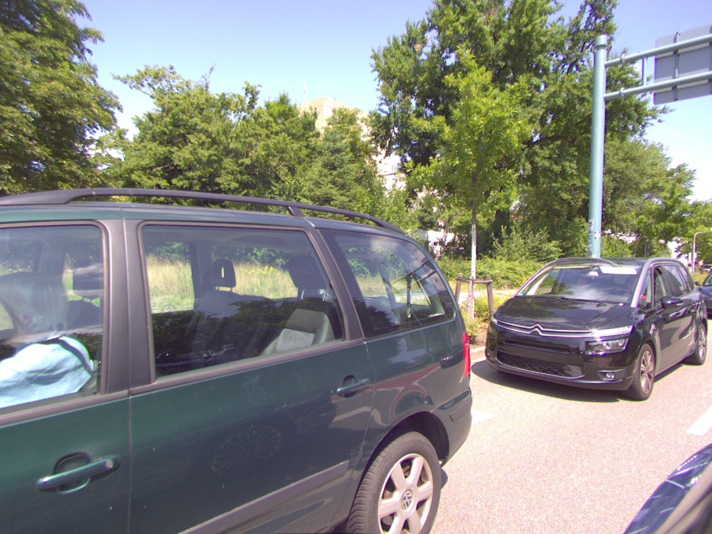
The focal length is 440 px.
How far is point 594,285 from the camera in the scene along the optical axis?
778 centimetres

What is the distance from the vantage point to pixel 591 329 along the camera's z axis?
5021 mm

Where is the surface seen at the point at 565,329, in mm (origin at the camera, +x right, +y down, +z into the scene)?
(2345, 672, 5177)

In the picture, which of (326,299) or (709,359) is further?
(709,359)

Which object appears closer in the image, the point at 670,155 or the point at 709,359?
the point at 709,359

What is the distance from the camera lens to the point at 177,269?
5.27 feet

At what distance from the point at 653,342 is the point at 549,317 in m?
1.32

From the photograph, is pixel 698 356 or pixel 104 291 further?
pixel 698 356

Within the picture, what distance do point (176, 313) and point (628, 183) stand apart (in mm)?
36931

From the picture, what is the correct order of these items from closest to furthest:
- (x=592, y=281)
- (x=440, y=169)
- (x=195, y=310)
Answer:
(x=195, y=310), (x=592, y=281), (x=440, y=169)

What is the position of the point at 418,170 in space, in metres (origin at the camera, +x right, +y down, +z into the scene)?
(1.21, -1.81, 8.70)

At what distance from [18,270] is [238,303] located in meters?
1.93

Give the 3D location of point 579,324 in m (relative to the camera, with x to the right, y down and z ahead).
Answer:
(2.43, 0.60, 5.06)

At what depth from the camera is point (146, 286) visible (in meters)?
1.62

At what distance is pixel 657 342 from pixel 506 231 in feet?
70.4

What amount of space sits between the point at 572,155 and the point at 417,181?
61.6ft

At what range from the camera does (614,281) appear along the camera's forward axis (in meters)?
8.46

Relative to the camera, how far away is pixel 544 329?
17.3 ft

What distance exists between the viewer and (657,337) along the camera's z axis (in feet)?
18.1

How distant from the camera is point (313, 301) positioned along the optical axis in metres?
3.78

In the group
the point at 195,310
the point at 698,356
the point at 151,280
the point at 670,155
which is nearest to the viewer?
the point at 151,280

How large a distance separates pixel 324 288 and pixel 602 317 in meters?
3.33

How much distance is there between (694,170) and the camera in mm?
36954
